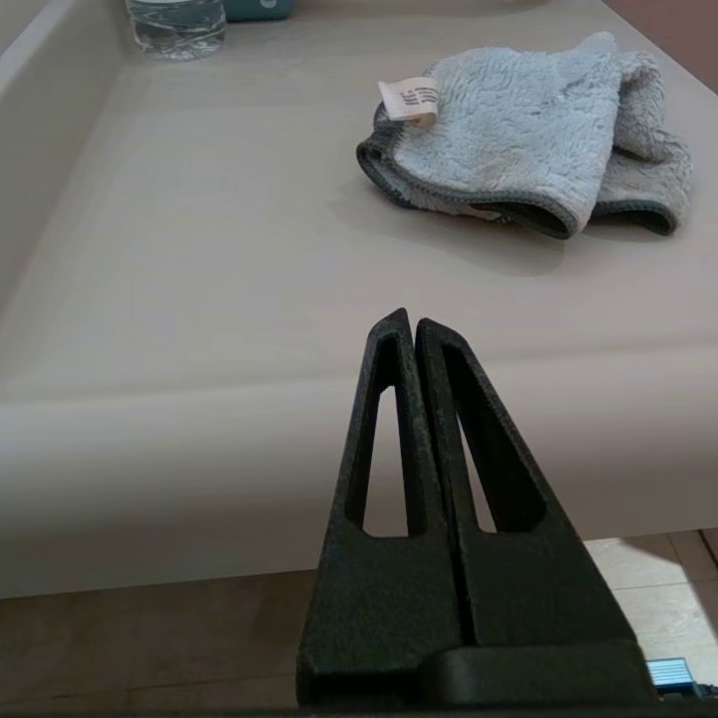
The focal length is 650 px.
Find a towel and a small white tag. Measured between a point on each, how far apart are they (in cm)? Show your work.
Towel: at (544, 153), depth: about 25.9 cm
Small white tag: at (412, 96), depth: about 26.5 cm
Offset in the image plane: about 5.9 cm
Depth offset = 26.5 - 25.9 = 0.6 cm
Total distance = sqrt(offset in the image plane^2 + depth offset^2) = sqrt(5.9^2 + 0.6^2) = 5.9 cm
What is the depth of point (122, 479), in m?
0.20
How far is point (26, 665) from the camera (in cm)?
93.7
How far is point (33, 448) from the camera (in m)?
0.20
